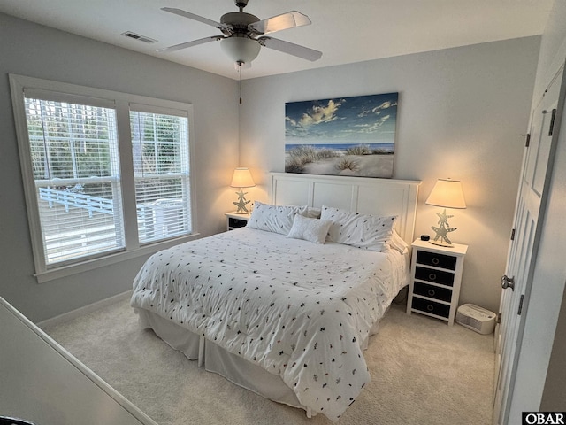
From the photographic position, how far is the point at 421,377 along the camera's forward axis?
222 cm

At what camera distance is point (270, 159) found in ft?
14.2

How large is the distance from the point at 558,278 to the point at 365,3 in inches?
83.9

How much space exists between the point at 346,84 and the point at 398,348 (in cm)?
291

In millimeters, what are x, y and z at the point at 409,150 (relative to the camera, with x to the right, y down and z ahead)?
(1410, -697, 3295)

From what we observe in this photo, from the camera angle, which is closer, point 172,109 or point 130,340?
point 130,340

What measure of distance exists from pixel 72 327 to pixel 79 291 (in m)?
0.36

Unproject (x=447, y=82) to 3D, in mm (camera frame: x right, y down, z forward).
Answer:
(1666, -1308, 2975)

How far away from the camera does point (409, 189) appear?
3.25 meters

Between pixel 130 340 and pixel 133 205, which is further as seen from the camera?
pixel 133 205

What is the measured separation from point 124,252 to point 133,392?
5.57 feet

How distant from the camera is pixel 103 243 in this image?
10.4ft

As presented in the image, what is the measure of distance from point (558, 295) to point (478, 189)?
268 cm

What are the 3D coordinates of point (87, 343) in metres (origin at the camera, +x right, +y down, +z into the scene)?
(-1.69, 1.14, 2.56)

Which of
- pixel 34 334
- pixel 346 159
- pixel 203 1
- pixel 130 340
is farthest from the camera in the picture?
pixel 346 159

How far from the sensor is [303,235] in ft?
10.9

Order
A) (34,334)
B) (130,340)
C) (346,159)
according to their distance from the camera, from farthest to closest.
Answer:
(346,159) > (130,340) > (34,334)

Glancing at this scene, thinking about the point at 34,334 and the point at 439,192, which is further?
the point at 439,192

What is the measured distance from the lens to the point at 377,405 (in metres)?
1.96

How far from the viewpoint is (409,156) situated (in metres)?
3.30

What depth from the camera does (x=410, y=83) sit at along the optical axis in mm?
3184

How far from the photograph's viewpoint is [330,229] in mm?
3342

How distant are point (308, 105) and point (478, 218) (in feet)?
7.74
